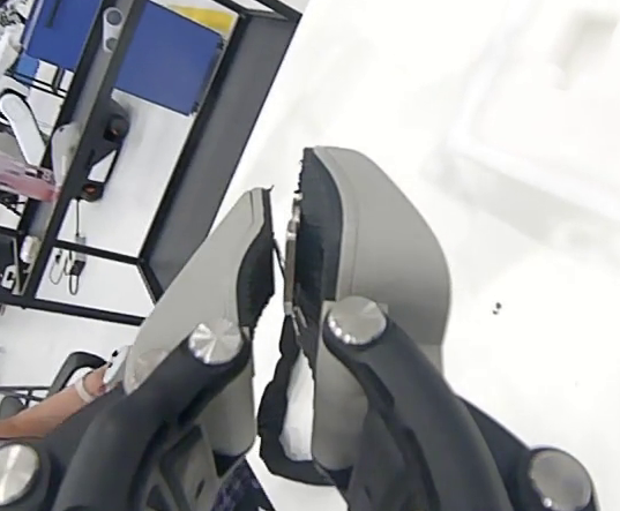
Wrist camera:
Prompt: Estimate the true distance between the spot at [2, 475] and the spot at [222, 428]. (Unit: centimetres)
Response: 3.0

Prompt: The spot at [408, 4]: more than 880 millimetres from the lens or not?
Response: no

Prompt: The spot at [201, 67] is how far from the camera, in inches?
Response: 89.1

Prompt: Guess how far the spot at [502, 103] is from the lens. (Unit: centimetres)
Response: 40.3

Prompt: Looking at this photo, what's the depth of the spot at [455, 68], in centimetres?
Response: 48.9

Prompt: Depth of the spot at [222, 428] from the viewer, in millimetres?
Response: 87

